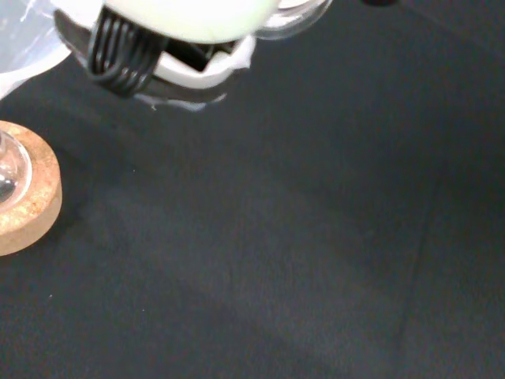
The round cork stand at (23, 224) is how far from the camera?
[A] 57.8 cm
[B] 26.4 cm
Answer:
[B] 26.4 cm
